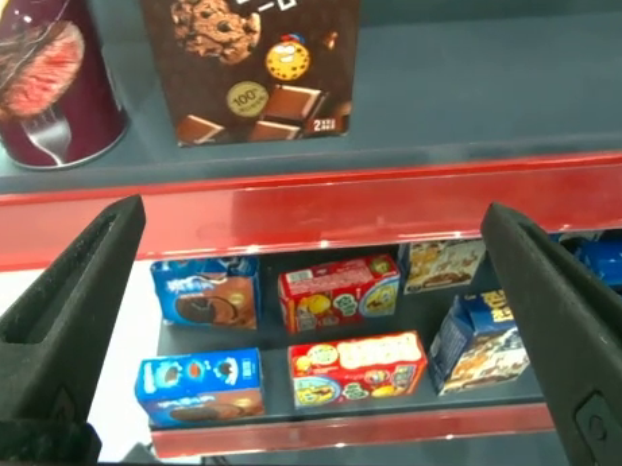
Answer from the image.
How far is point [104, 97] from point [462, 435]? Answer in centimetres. 52.5 centimetres
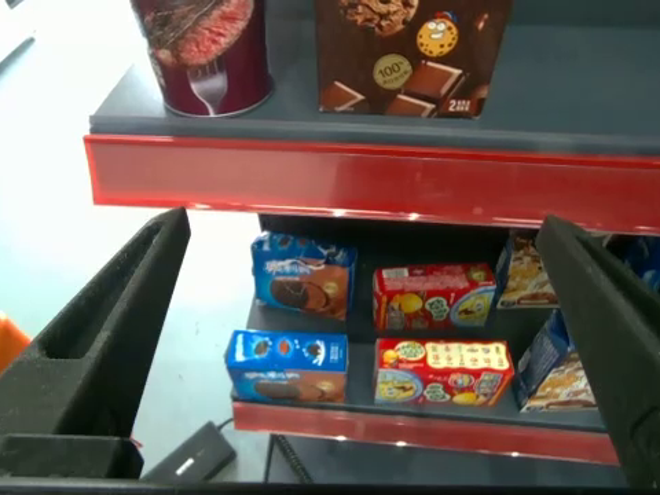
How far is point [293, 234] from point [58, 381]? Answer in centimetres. 54.6 centimetres
